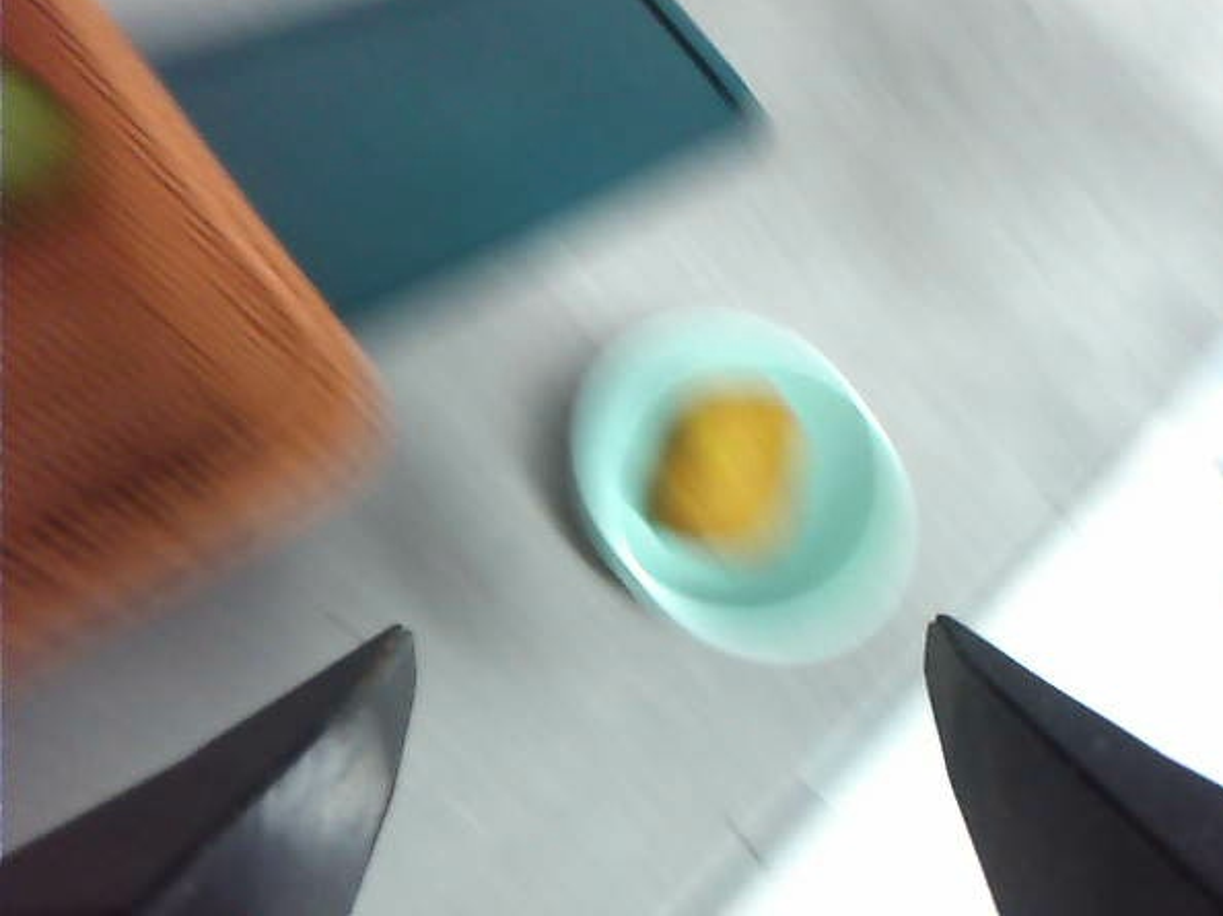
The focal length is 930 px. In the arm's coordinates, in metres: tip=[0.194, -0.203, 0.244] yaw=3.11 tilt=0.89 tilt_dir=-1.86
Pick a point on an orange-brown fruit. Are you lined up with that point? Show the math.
Orange-brown fruit: pixel (723, 468)
Where the gripper would land if it went straight down: (482, 818)
Offset right in the picture ≈ 0.069 m
Offset up in the picture ≈ 0.112 m
Picture right, in the arm's axes = (cos(yaw), sin(yaw)) = (cos(3.11), sin(3.11)) = (-1.000, 0.032)
Picture up, in the arm's axes = (-sin(yaw), cos(yaw)) = (-0.032, -1.000)
Move = offset right * picture right + offset up * picture up = 0.069 * (-1.000, 0.032) + 0.112 * (-0.032, -1.000) = (-0.073, -0.110) m
Target = tip + move = (0.194, -0.203) + (-0.073, -0.110) = (0.121, -0.313) m
Distance to move = sqrt((-0.073)^2 + (-0.110)^2) = 0.132 m
Lined up (within 0.02 m)? 0.132 >= 0.02, so no
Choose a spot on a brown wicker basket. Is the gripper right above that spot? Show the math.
Brown wicker basket: pixel (147, 340)
Where the gripper would land if it went straight down: (482, 818)
Offset right in the picture ≈ -0.130 m
Offset up in the picture ≈ 0.148 m
Picture right, in the arm's axes = (cos(yaw), sin(yaw)) = (cos(3.11), sin(3.11)) = (-1.000, 0.032)
Picture up, in the arm's axes = (-sin(yaw), cos(yaw)) = (-0.032, -1.000)
Move = offset right * picture right + offset up * picture up = -0.130 * (-1.000, 0.032) + 0.148 * (-0.032, -1.000) = (0.125, -0.152) m
Target = tip + move = (0.194, -0.203) + (0.125, -0.152) = (0.319, -0.355) m
Distance to move = sqrt(0.125^2 + (-0.152)^2) = 0.197 m
Lined up (within 0.02 m)? 0.197 >= 0.02, so no
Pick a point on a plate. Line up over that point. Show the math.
Plate: pixel (451, 132)
Where the gripper would land if it went straight down: (482, 818)
Offset right in the picture ≈ -0.040 m
Offset up in the picture ≈ 0.274 m
Picture right, in the arm's axes = (cos(yaw), sin(yaw)) = (cos(3.11), sin(3.11)) = (-1.000, 0.032)
Picture up, in the arm's axes = (-sin(yaw), cos(yaw)) = (-0.032, -1.000)
Move = offset right * picture right + offset up * picture up = -0.040 * (-1.000, 0.032) + 0.274 * (-0.032, -1.000) = (0.031, -0.275) m
Target = tip + move = (0.194, -0.203) + (0.031, -0.275) = (0.225, -0.478) m
Distance to move = sqrt(0.031^2 + (-0.275)^2) = 0.277 m
Lined up before moving (within 0.02 m)? 0.277 >= 0.02, so no
